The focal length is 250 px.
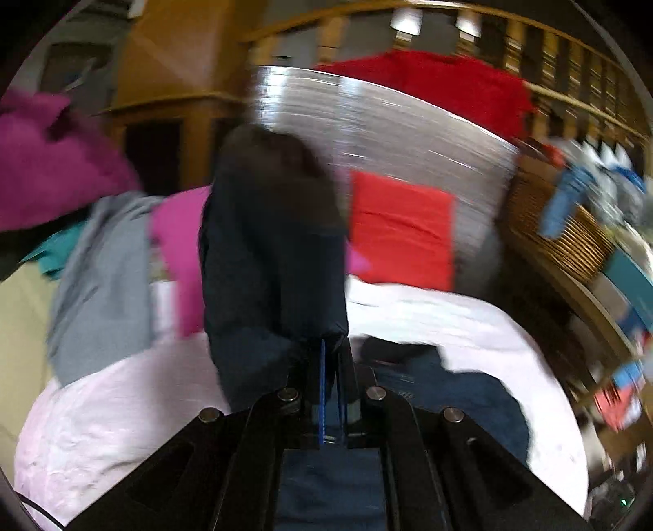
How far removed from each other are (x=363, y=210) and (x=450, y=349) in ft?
1.62

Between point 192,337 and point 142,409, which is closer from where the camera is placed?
point 142,409

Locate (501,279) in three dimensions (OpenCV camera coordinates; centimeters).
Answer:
(87.6, -0.7, 102.9)

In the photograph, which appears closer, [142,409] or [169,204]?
[142,409]

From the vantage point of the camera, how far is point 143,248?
15.89 inches

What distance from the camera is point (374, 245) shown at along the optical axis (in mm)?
743

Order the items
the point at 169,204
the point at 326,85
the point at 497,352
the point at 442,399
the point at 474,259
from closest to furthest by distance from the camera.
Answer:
1. the point at 442,399
2. the point at 169,204
3. the point at 497,352
4. the point at 326,85
5. the point at 474,259

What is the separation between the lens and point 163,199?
43.4 cm

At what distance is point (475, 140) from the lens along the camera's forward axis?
693mm

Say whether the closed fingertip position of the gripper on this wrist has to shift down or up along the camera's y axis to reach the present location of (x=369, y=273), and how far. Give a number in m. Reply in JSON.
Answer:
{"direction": "up", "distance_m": 0.056}

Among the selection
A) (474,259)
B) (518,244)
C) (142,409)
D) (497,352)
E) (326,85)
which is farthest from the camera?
(474,259)

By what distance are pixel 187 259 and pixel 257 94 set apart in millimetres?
655

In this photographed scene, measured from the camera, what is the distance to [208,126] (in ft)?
1.81

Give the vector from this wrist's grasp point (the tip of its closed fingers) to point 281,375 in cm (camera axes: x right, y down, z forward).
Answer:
(-2.5, 1.9, 0.3)

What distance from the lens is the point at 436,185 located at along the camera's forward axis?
0.82 meters

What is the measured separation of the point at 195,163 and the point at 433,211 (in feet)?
2.59

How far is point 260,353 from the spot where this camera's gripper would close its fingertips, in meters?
0.04

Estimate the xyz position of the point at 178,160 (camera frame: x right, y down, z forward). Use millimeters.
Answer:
(-430, -350, 577)

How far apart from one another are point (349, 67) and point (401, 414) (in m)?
0.92

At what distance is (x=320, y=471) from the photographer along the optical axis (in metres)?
0.22

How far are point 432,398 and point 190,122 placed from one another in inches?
33.54

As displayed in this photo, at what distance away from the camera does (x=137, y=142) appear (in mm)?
518

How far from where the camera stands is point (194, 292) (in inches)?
13.32

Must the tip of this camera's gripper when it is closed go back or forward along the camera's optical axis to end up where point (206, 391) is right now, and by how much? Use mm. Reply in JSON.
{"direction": "forward", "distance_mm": 200}

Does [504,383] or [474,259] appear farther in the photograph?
[474,259]

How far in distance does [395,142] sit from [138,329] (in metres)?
0.90

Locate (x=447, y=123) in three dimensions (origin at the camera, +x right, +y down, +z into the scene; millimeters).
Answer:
(425, -549, 679)
